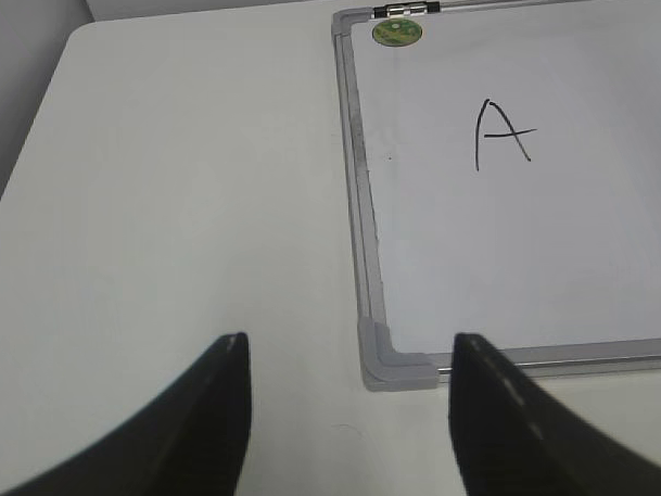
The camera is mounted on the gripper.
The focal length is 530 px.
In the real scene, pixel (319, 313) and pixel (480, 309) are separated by 0.11 m, point to point.
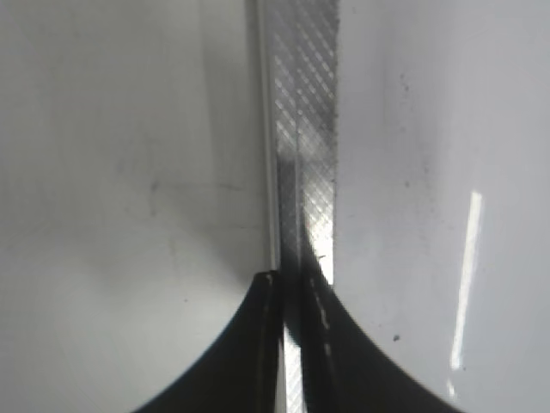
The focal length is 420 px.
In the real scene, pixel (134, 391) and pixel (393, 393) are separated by 0.09 m, point to point.
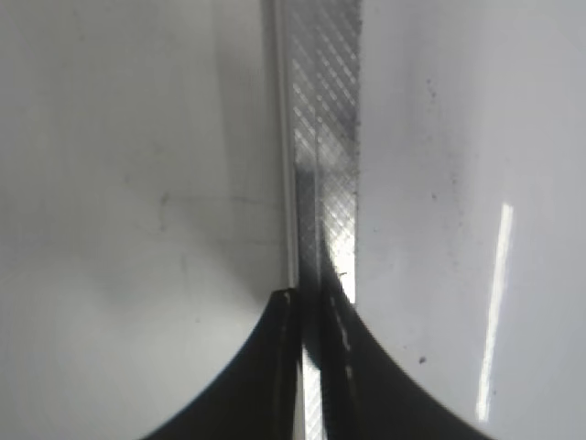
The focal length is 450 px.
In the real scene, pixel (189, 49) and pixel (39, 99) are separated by 0.03 m, point to point.
